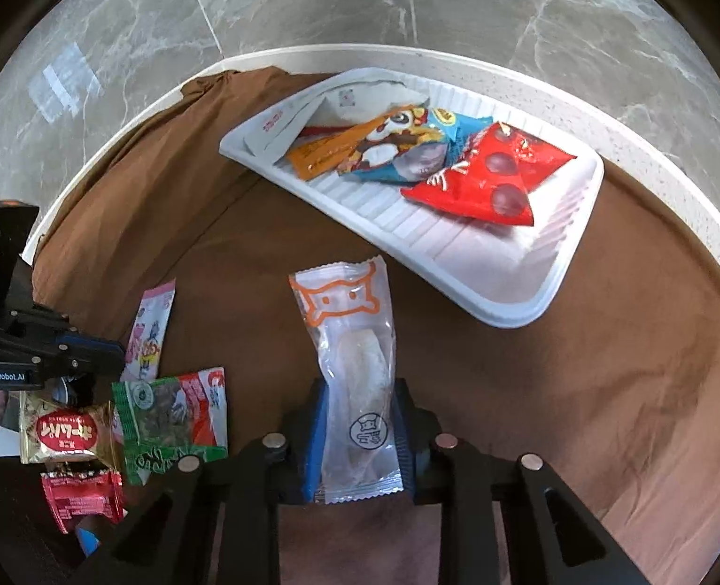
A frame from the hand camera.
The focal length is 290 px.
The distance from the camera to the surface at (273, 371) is 13.5 cm.
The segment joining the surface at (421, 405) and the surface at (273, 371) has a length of 7.4 cm.
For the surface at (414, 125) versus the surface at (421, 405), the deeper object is the surface at (414, 125).
